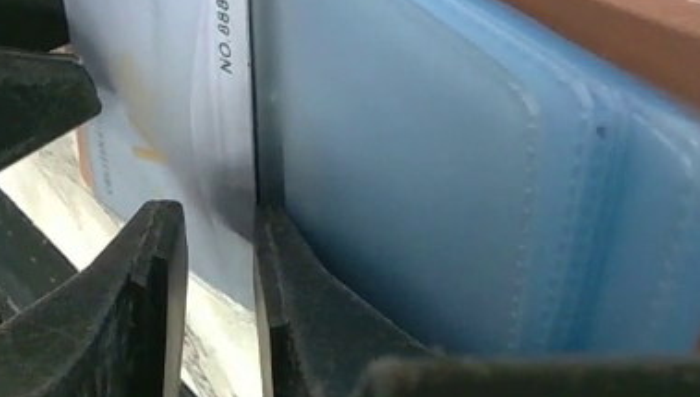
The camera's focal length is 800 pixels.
pixel (639,185) observed depth ... 3.2 inches
which nearer pixel (490,156) vs pixel (220,246) ... pixel (490,156)
pixel (26,117) depth (from camera) ... 5.7 inches
line length pixel (470,288) to pixel (0,104) ... 3.6 inches
